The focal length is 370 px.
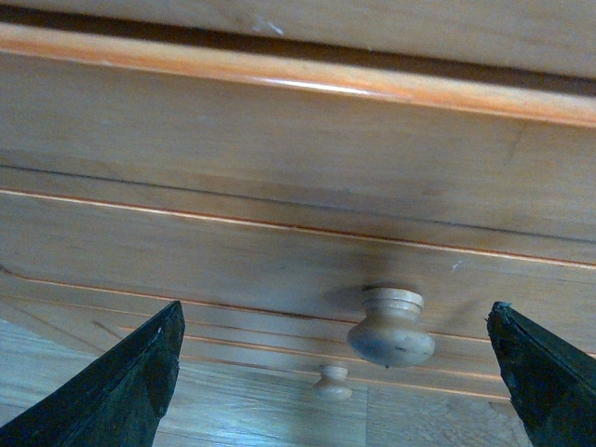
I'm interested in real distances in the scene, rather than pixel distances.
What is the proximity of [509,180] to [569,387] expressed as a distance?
0.045 m

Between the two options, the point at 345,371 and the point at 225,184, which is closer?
the point at 225,184

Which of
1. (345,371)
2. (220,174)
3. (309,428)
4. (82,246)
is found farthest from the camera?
(309,428)

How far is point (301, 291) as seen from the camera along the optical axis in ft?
0.363

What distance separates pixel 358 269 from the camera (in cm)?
9.4

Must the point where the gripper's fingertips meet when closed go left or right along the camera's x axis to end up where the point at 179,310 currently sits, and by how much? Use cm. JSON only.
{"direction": "left", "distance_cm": 3.7}

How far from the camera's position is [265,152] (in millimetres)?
62

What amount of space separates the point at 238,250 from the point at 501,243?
0.060 m

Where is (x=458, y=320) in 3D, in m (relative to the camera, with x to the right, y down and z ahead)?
(0.052, 0.030, 0.119)

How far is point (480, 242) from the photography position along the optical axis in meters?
0.080

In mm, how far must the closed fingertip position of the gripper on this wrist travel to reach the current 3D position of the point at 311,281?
9

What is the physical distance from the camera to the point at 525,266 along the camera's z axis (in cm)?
8.8

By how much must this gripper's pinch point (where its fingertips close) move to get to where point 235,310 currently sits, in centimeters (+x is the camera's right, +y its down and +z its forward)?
(-3.2, 0.9, 3.9)

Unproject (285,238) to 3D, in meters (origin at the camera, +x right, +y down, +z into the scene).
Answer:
(-0.003, 0.002, 0.085)

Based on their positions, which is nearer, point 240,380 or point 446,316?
point 446,316

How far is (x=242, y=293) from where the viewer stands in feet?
0.394

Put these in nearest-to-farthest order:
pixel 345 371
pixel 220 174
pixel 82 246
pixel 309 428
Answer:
pixel 220 174 < pixel 82 246 < pixel 345 371 < pixel 309 428

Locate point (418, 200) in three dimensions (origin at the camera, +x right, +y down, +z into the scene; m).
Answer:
(0.022, -0.005, 0.068)

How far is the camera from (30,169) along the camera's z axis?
0.074 metres

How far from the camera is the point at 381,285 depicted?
3.97 inches

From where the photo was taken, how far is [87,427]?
62mm

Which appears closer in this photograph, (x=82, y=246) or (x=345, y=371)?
(x=82, y=246)

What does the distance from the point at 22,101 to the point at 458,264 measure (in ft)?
0.307

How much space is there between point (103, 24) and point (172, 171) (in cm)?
2.5

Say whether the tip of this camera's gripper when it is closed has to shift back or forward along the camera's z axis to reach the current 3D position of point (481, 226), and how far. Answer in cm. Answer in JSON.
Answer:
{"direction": "back", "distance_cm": 2.6}

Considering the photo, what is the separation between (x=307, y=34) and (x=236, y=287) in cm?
8.1
